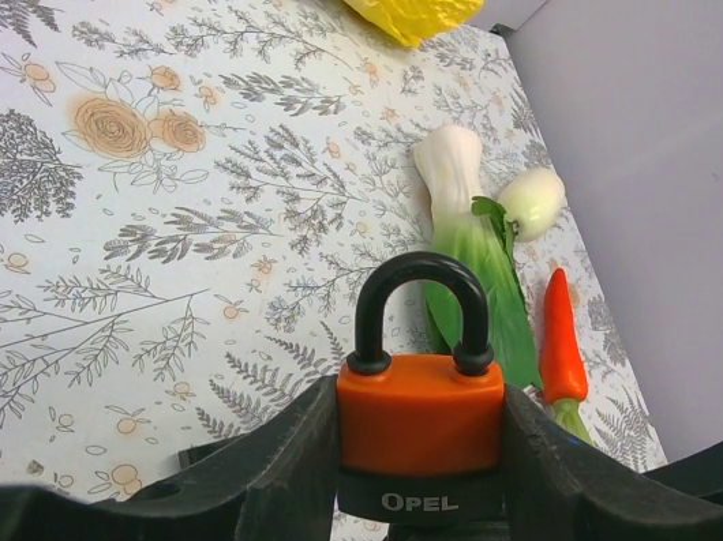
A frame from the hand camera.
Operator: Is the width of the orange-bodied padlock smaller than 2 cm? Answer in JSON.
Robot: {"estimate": false}
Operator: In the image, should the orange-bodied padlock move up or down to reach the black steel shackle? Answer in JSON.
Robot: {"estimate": "up"}
